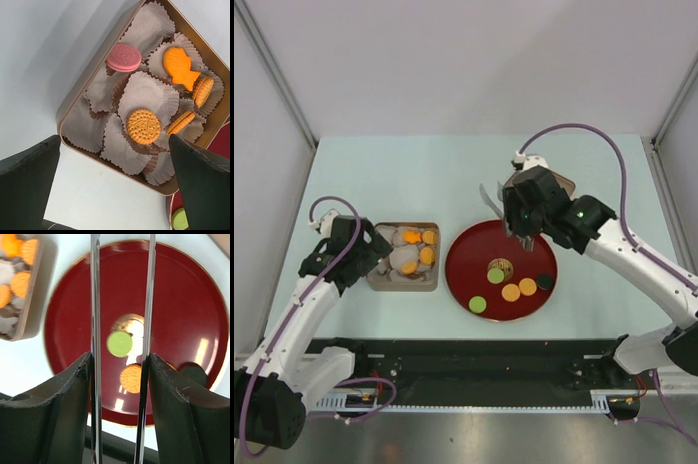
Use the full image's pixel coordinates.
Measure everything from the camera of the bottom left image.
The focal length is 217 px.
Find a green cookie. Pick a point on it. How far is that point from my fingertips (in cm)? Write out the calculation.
Where the fingertips would meet: at (120, 357), depth ≈ 14.9 cm
Green cookie: at (119, 344), depth ≈ 36.4 cm
Ahead = object depth - fingertip depth = 36.4 - 14.9 = 21.5 cm
Right of the fingertips ≈ -0.3 cm
Down from the fingertips ≈ 0.2 cm
Straight-line distance = sqrt(ahead^2 + right^2 + down^2) = sqrt(21.5^2 + (-0.3)^2 + 0.2^2) = 21.5 cm
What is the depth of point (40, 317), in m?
0.393
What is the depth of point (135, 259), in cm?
35.5
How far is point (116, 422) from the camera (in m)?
0.362
